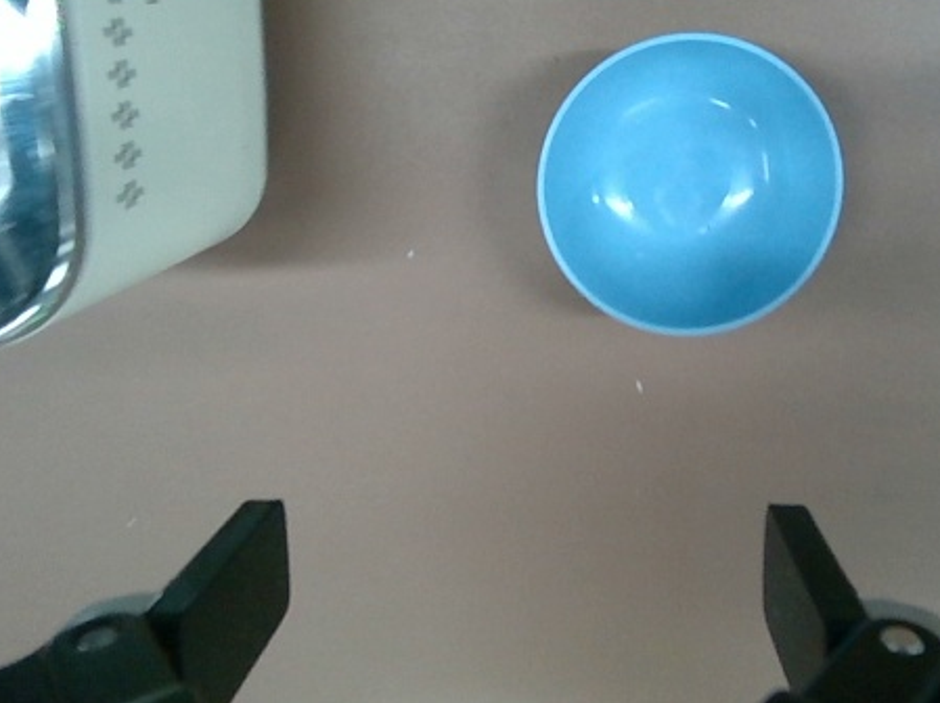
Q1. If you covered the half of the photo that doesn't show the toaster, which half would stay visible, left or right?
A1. left

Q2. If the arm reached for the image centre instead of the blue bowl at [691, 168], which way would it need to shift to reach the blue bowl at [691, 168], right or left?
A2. right

